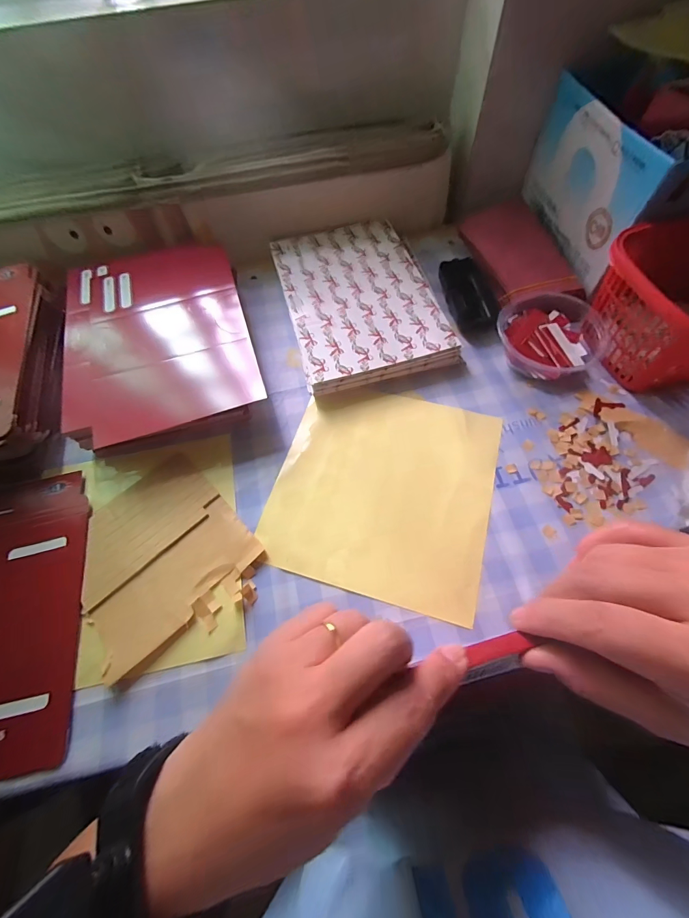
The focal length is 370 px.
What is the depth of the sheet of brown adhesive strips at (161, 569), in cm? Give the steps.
Edge pixels: (101, 673), (265, 552)
True size ≈ 19.4 cm
Size in pixels = sqrt((265 - 101)^2 + (673 - 552)^2) = 204 px
Distance = focal length * true size / size in pixels = 370 * 19.4 / 204 = 35.2 cm
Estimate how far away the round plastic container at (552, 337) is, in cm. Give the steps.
Edge pixels: (498, 335), (608, 335)
True size ≈ 12.7 cm
Size in pixels = 608 - 498 = 110 px
Distance = focal length * true size / size in pixels = 370 * 12.7 / 110 = 42.7 cm
